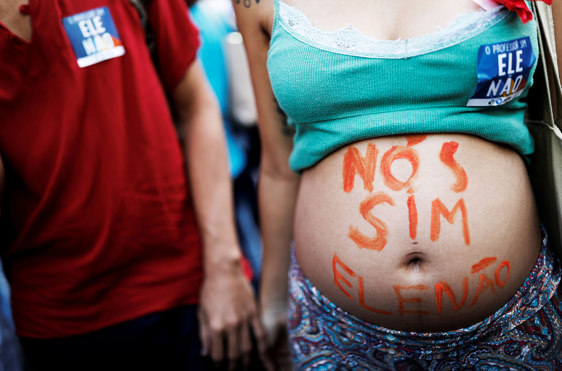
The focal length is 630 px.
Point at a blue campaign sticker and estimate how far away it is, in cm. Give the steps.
Location: (502, 72)
Edges: (479, 106), (527, 36)
Size in the image = sqrt((527 - 479)^2 + (106 - 36)^2) = 85 px
Actual size: about 11.5 cm
Depth = focal length * actual size / size in the image = 630 * 11.5 / 85 = 85.2 cm
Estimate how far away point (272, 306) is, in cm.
116.2
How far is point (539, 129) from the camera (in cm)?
93.7
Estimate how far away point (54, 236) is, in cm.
104.9
